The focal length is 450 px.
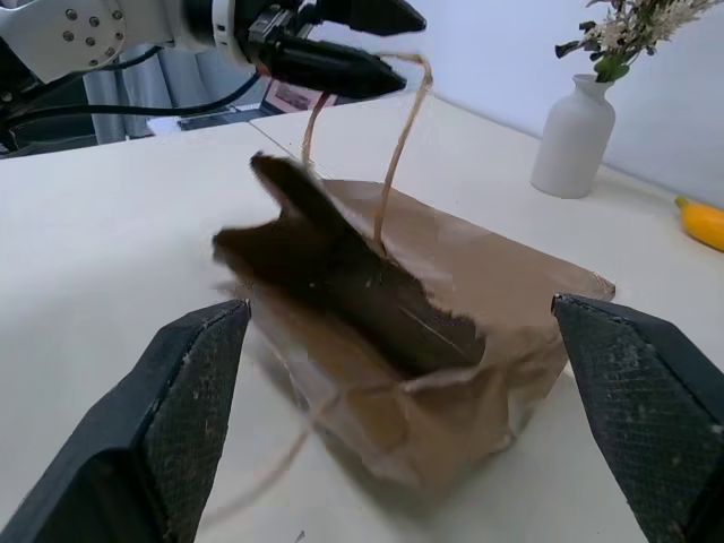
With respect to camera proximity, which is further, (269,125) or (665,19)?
(269,125)

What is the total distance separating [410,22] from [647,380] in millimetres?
309

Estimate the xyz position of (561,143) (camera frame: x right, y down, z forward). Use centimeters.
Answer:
(25.4, -16.1, 55.1)

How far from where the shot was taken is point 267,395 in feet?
0.965

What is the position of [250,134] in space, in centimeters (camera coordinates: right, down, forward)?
(-17.2, -22.1, 71.0)

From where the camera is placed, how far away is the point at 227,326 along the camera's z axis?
0.290 feet

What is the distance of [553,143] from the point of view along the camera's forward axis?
55.8 centimetres

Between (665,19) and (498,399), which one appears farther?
(665,19)

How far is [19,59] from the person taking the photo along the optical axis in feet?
0.845

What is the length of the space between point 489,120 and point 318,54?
63.7cm

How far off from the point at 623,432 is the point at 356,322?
0.238 meters

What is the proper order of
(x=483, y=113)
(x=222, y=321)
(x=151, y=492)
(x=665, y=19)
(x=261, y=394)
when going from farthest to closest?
(x=483, y=113), (x=665, y=19), (x=261, y=394), (x=222, y=321), (x=151, y=492)

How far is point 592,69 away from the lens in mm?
653

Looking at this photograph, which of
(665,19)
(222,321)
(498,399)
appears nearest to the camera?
(222,321)

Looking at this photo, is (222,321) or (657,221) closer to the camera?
(222,321)

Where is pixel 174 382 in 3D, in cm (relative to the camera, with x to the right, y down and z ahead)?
(-2.7, 1.6, 6.6)

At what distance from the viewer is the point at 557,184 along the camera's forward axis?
576 millimetres

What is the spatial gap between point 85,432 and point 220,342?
0.093ft

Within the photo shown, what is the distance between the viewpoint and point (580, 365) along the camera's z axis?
0.091 m

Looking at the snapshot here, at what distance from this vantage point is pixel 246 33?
26.0cm

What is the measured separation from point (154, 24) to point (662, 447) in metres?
0.326

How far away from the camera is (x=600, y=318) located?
0.085 m
